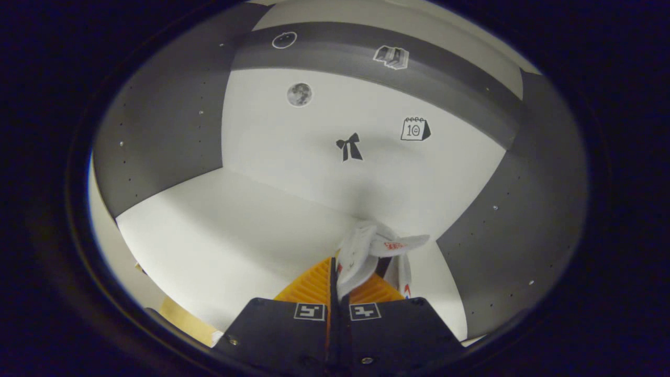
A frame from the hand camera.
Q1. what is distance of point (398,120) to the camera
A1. 18.5 cm

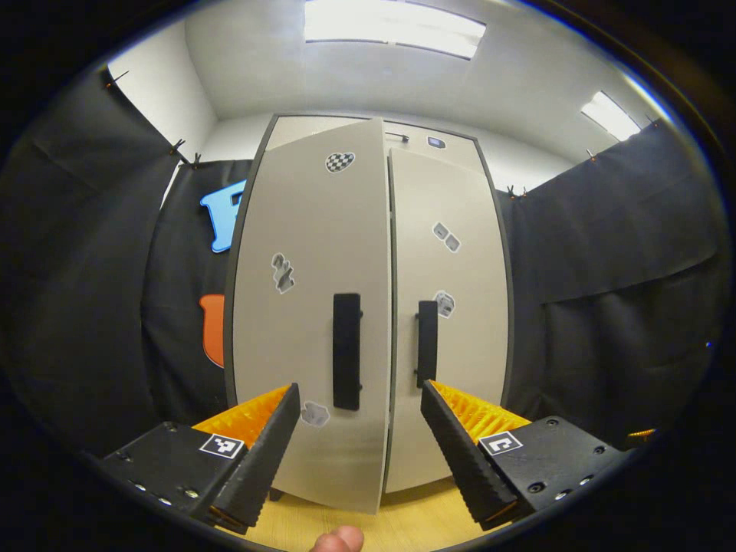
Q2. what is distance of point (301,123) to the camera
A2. 46.1 cm

